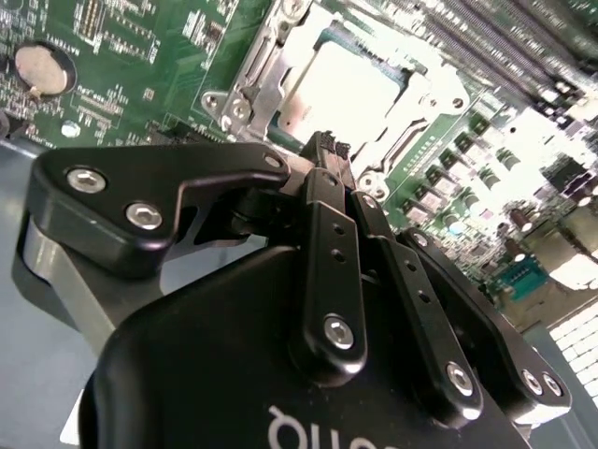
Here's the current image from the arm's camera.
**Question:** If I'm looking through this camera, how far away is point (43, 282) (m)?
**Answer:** Looks like 0.080 m.

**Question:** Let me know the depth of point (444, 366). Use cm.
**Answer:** Depth: 7.4 cm.

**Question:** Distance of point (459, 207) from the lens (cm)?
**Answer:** About 20.2 cm.

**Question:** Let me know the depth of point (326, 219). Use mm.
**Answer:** About 101 mm from the camera.

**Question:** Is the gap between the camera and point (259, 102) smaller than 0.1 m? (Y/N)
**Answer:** N

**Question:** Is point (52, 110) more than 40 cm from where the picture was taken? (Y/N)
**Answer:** N

